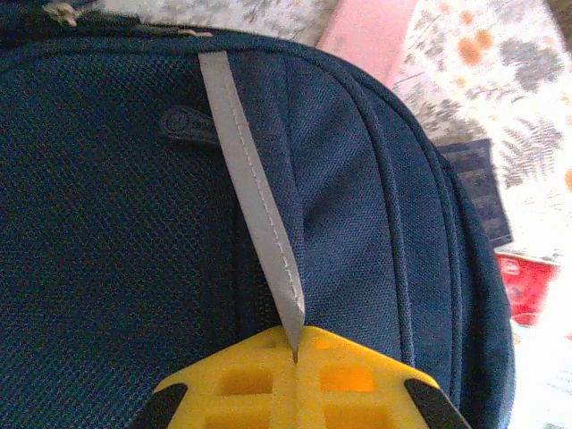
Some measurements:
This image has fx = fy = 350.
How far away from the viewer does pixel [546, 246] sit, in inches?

Looks like 17.6 in.

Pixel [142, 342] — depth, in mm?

Maybe 92 mm.

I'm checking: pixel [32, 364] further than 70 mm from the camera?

Yes.

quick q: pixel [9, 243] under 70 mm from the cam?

No.

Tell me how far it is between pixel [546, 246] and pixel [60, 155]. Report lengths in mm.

I'd say 533 mm.

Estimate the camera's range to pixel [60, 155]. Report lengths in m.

That's 0.102 m.

